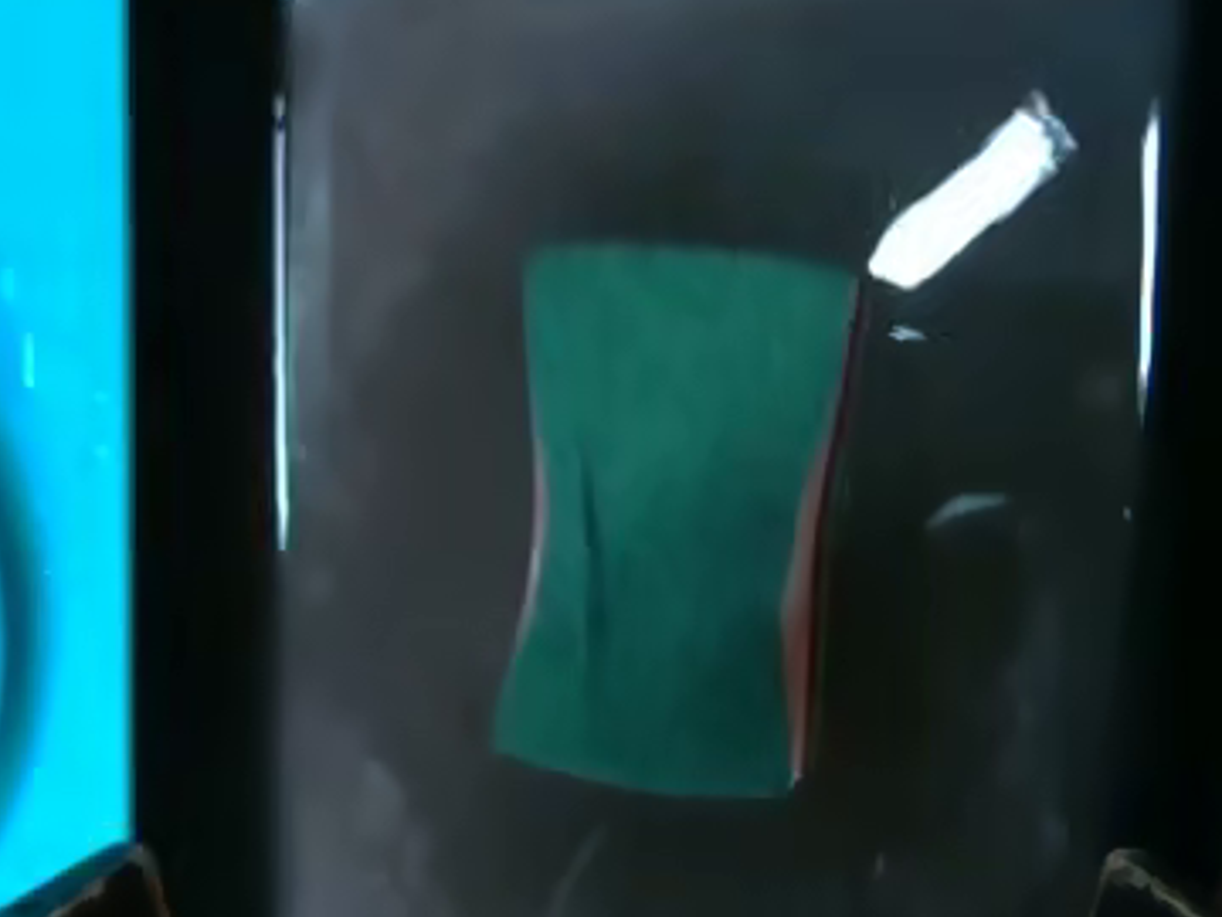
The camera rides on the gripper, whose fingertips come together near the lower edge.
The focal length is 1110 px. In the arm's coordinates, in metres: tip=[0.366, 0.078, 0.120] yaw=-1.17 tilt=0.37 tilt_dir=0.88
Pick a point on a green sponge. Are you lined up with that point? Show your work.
Green sponge: at (670, 528)
Going straight down, the gripper lands at: (721, 654)
Error right in the picture: about -0.009 m
Error up in the picture: about 0.021 m
Picture right, in the arm's axes = (cos(yaw), sin(yaw)) = (cos(-1.17), sin(-1.17)) = (0.390, -0.921)
Picture up, in the arm's axes = (-sin(yaw), cos(yaw)) = (0.921, 0.390)
Move = error right * picture right + error up * picture up = -0.009 * (0.390, -0.921) + 0.021 * (0.921, 0.390) = (0.016, 0.016) m
Target = tip + move = (0.366, 0.078) + (0.016, 0.016) = (0.382, 0.094) m
Length of the move = sqrt(0.016^2 + 0.016^2) = 0.023 m
Lined up (within 0.02 m)? 0.023 >= 0.02, so no
